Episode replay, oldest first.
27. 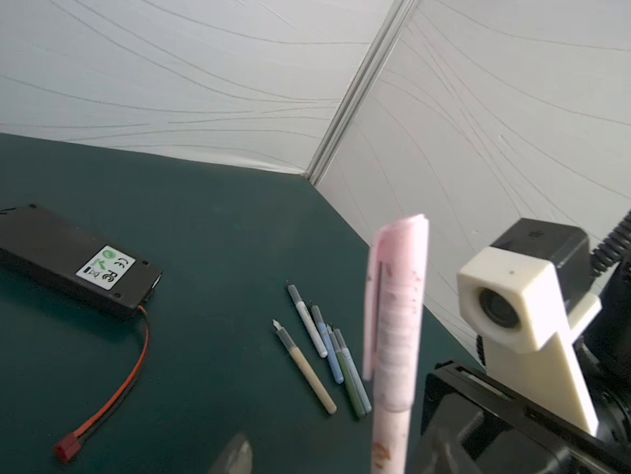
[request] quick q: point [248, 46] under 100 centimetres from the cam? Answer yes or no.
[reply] Yes
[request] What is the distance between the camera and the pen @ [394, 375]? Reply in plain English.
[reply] About 10.5 centimetres.
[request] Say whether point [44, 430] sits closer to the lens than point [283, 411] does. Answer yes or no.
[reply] Yes
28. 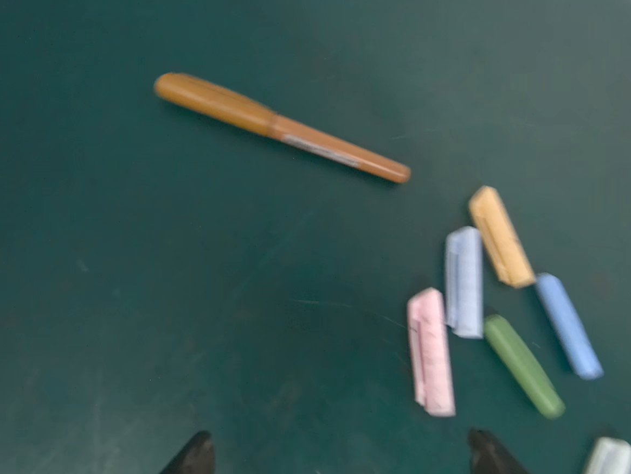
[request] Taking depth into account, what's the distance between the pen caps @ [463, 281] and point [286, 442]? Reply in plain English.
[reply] Around 11.9 centimetres, point to point.
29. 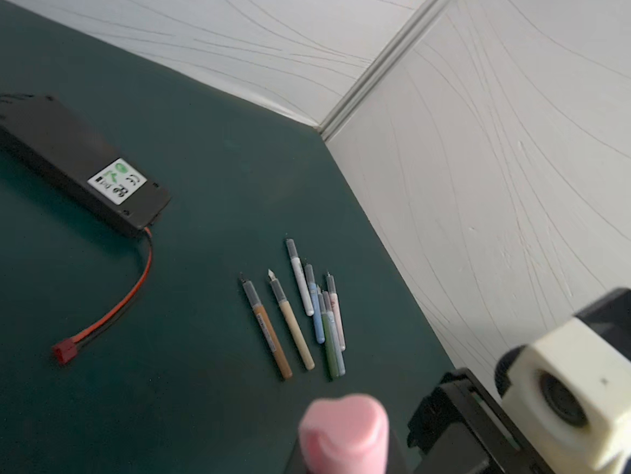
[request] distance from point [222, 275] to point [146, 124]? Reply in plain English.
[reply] That's roughly 21.2 centimetres.
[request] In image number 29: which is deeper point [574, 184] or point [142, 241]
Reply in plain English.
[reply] I'd go with point [574, 184].
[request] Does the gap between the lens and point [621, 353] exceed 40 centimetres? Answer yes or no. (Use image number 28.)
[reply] No
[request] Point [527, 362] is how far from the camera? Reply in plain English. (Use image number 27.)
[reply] Somewhere near 15.5 centimetres.
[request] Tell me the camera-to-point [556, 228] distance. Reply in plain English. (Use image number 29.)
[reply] Looks like 60.6 centimetres.
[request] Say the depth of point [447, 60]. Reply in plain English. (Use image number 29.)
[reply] Estimated at 73.6 centimetres.
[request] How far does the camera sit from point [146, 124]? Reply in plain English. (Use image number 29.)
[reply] Approximately 47.9 centimetres.
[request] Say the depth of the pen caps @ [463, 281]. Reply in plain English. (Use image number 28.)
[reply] Close to 19.6 centimetres.
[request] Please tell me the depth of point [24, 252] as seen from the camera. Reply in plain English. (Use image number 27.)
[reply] About 33.5 centimetres from the camera.
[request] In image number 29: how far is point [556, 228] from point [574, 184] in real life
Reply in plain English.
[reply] Around 7.5 centimetres.
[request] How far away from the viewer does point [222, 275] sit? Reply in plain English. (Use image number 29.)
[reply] Maybe 41.7 centimetres.
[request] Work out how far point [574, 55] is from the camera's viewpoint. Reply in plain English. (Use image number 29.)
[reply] The camera is 59.9 centimetres from point [574, 55].
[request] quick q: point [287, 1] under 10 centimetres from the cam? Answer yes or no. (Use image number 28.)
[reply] No
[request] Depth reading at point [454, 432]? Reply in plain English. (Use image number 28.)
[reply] Close to 18.2 centimetres.
